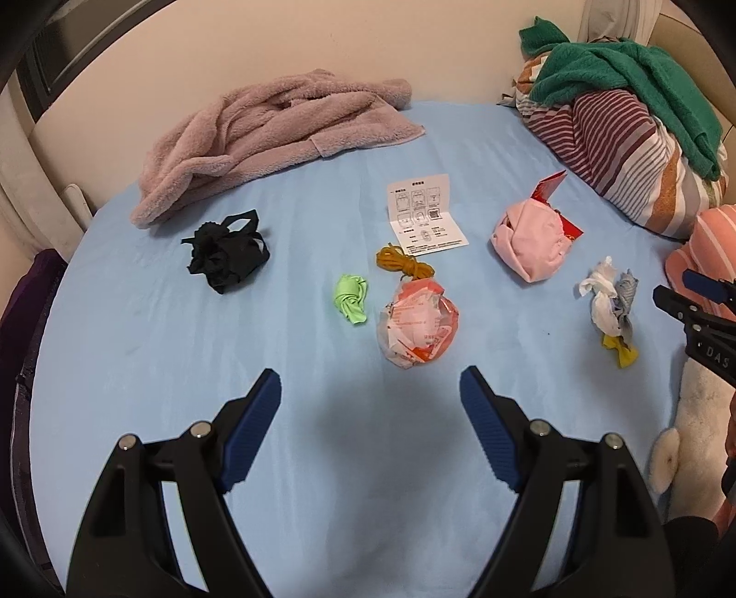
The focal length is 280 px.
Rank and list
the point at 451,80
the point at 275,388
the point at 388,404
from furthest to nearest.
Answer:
the point at 451,80
the point at 388,404
the point at 275,388

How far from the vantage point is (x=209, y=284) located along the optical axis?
0.32 metres

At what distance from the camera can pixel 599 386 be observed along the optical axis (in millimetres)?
232

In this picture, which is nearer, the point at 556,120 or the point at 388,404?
the point at 388,404

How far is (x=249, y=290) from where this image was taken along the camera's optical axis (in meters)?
0.34

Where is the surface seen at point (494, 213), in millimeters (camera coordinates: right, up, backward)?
(181, 126, -371)

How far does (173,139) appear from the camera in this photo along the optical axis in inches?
13.70

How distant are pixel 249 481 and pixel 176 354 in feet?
0.62

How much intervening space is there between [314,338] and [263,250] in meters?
0.14

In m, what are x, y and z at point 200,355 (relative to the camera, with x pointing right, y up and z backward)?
(-0.209, -0.069, -0.297)

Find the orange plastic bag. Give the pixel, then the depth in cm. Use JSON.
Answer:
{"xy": [416, 324], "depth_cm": 23.7}

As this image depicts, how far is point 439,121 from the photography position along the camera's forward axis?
1.754 ft

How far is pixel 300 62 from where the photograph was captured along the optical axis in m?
0.49

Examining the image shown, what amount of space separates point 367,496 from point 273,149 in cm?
54.7

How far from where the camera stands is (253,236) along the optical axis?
33.3cm

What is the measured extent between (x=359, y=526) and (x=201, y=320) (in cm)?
30.4

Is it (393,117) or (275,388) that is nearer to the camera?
(275,388)

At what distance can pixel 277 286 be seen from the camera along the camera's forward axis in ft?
1.10
